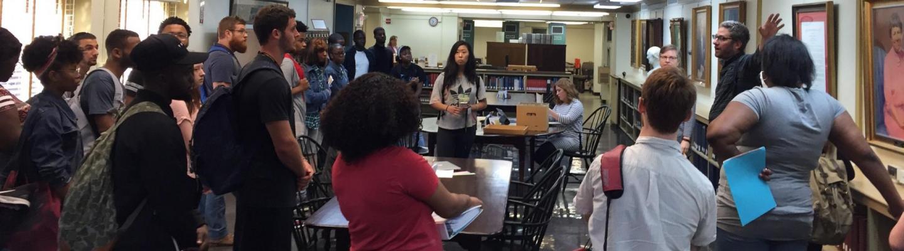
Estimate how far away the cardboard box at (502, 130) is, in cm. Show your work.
Edge pixels: (483, 129), (527, 130)
Actual size ≈ 37.1 cm
Apparent size = √((527 − 483)² + (130 − 129)²) = 44 px
Focal length ≈ 730 px
Depth = focal length × actual size ÷ apparent size = 730 × 37.1 ÷ 44 = 615.5 cm
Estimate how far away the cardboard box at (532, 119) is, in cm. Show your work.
Edge pixels: (516, 118), (548, 118)
Actual size ≈ 28.6 cm
Apparent size = 548 − 516 = 32 px
Depth = focal length × actual size ÷ apparent size = 730 × 28.6 ÷ 32 = 652.4 cm
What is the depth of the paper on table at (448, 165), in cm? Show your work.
Edge pixels: (432, 166), (460, 167)
Actual size ≈ 16.2 cm
Apparent size = √((460 − 432)² + (167 − 166)²) = 28 px
Depth = focal length × actual size ÷ apparent size = 730 × 16.2 ÷ 28 = 422.4 cm
